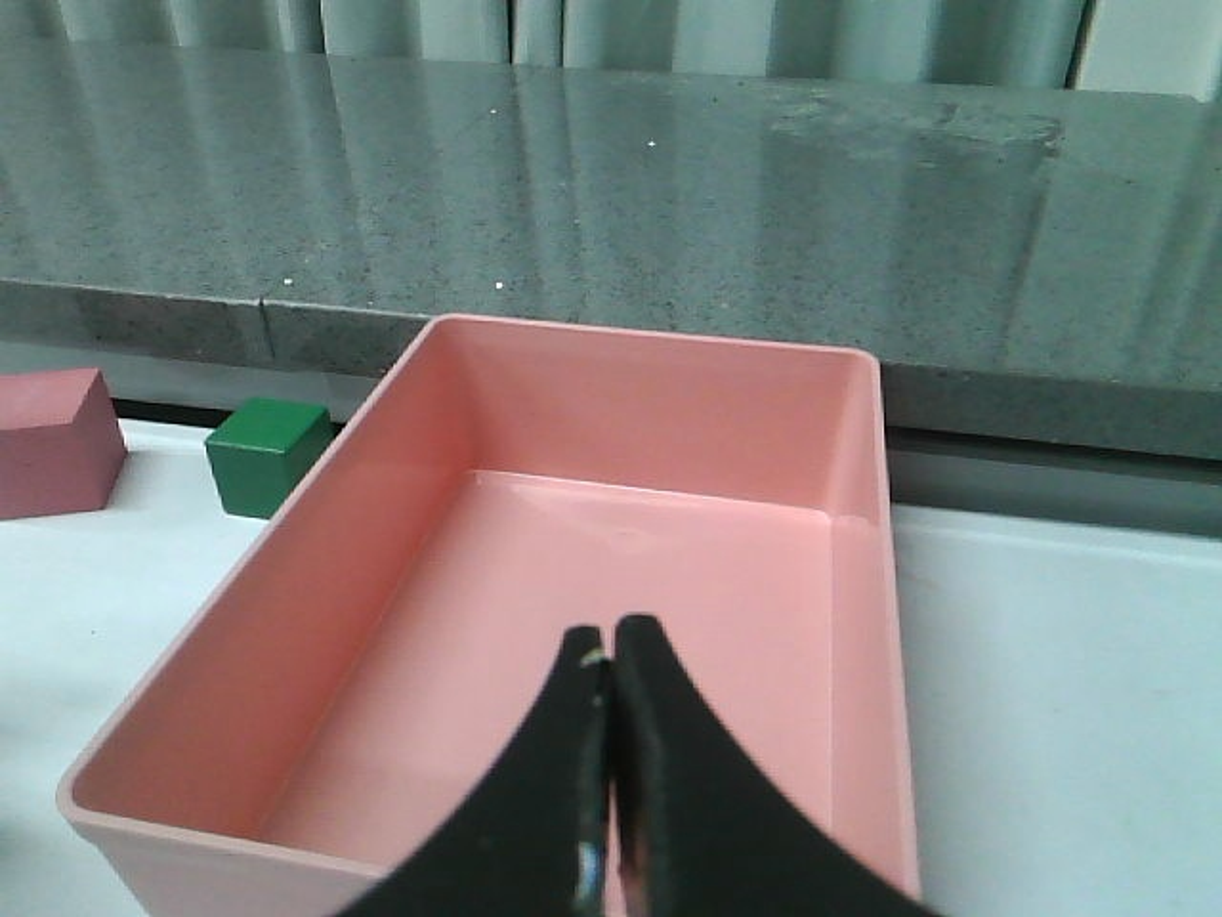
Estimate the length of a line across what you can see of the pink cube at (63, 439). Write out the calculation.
Actual size ≈ 7.9 cm
Opposite edges: (63, 371), (63, 512)
Size in the image = 512 - 371 = 141 px
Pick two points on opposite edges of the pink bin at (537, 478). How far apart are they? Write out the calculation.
Actual size ≈ 24.7 cm
Opposite edges: (192, 624), (894, 597)
Size in the image = √((894 - 192)² + (624 - 597)²) = 703 px
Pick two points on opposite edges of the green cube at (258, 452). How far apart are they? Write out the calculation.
Actual size ≈ 6.7 cm
Opposite edges: (222, 498), (298, 403)
Size in the image = √((298 - 222)² + (498 - 403)²) = 122 px
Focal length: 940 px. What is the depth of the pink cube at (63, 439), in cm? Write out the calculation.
Distance = focal length · actual size / size in the image = 940 · 7.9 / 141 = 52.7 cm
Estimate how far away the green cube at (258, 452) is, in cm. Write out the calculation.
Distance = focal length · actual size / size in the image = 940 · 6.7 / 122 = 51.6 cm
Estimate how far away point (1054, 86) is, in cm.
100.9
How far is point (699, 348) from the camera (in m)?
0.497
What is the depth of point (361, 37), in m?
1.081
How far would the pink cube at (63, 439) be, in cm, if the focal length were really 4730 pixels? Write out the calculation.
Distance = focal length · actual size / size in the image = 4730 · 7.9 / 141 = 265.0 cm
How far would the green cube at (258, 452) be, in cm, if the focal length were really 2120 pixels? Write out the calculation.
Distance = focal length · actual size / size in the image = 2120 · 6.7 / 122 = 116.4 cm
